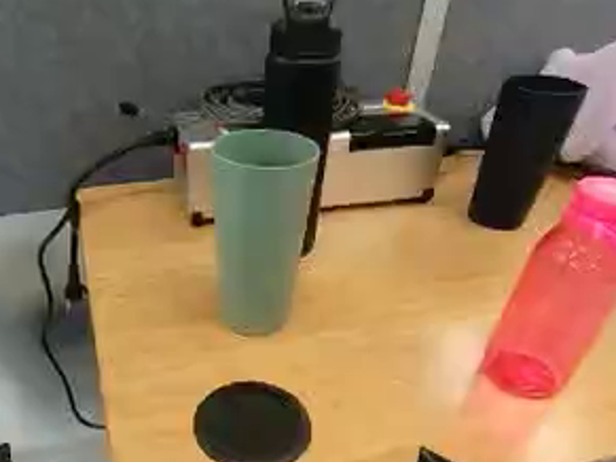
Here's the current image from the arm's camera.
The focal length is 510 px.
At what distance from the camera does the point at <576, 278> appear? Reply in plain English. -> I'd estimate 15.7 in.
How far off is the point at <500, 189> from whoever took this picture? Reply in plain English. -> 27.9 in from the camera.
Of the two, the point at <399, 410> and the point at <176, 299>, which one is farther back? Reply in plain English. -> The point at <176, 299> is farther.
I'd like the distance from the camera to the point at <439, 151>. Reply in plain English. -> Its depth is about 29.6 in.
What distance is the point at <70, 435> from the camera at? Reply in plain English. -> That's 37.5 in.
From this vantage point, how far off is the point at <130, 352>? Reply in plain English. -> Around 17.2 in.
